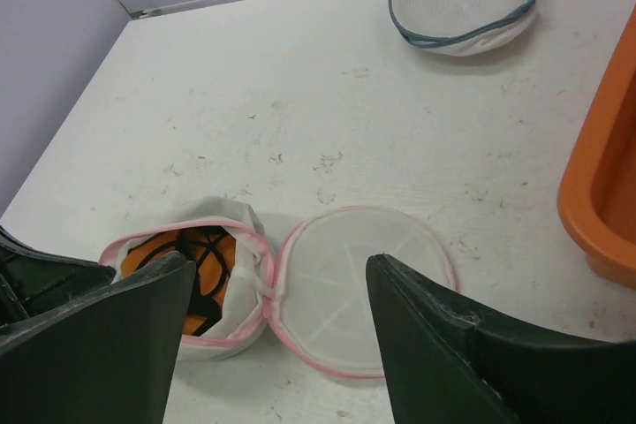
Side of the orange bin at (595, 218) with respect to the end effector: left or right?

right

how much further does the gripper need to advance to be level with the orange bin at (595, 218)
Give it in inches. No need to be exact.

approximately 2 inches

